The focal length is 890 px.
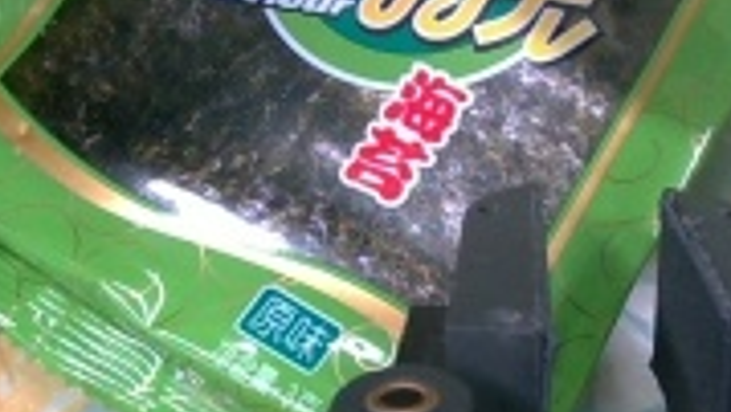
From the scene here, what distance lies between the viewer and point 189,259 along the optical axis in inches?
4.88

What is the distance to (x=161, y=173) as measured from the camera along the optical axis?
5.12 inches

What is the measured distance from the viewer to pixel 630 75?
0.12m

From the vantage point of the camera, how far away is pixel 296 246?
0.12 metres

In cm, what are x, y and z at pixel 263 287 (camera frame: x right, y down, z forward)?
(-1.3, 1.1, 11.9)

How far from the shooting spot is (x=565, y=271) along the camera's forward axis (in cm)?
10.3

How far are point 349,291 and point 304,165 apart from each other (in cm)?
2.0

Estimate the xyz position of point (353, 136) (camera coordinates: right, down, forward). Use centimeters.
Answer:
(-0.1, -1.0, 12.4)

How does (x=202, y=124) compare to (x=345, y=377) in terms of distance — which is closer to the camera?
(x=345, y=377)

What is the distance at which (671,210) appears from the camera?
87mm

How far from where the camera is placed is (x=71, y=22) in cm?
14.3

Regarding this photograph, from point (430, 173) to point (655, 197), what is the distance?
3.0 centimetres

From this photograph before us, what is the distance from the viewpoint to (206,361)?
11.9cm

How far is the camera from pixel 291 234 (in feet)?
0.40

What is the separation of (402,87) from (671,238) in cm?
5.2

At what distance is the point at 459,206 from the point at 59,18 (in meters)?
0.07

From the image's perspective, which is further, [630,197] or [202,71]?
[202,71]

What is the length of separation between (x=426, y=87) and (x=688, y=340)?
59mm

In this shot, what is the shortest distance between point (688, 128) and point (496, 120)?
2.6cm

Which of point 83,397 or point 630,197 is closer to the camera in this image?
point 630,197

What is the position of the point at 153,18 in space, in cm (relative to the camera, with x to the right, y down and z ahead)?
(-3.1, -2.8, 14.1)
